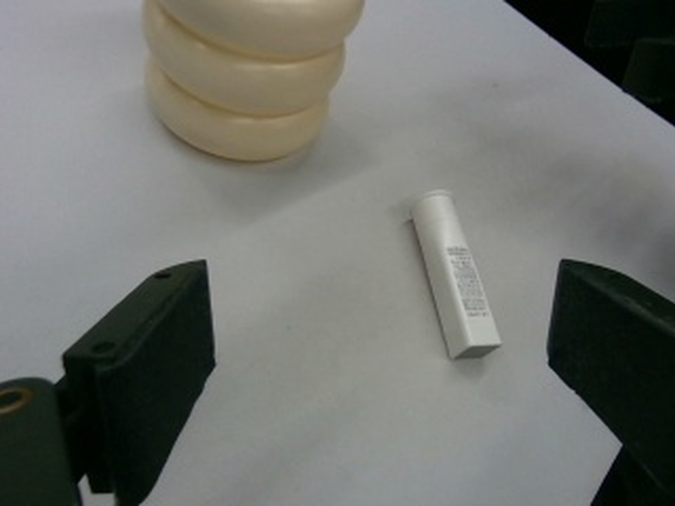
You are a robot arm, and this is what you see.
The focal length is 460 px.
| Euclidean distance the tube at (454,270) to the cup at (247,74) | 13.5 centimetres |
| camera range to the tube at (454,270) | 22.8 centimetres |
| pixel (186,230)–pixel (463,121) distance | 22.9 centimetres |
| the cup at (247,74) depth estimate | 20.8 centimetres |
